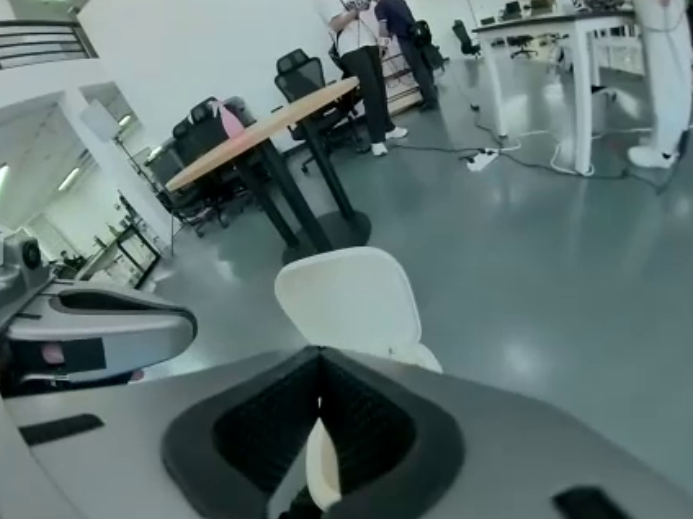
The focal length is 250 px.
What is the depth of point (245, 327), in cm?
118.2
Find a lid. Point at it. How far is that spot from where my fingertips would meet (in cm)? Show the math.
Where the fingertips would meet: at (304, 348), depth ≈ 10.7 cm
Lid: at (348, 304), depth ≈ 34.4 cm
Ahead = object depth - fingertip depth = 34.4 - 10.7 = 23.7 cm
Right of the fingertips ≈ 4.9 cm
Down from the fingertips ≈ 5.0 cm
Total distance = sqrt(ahead^2 + right^2 + down^2) = sqrt(23.7^2 + 4.9^2 + 5.0^2) = 24.7 cm
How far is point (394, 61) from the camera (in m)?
2.532
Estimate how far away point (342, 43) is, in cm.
170.4
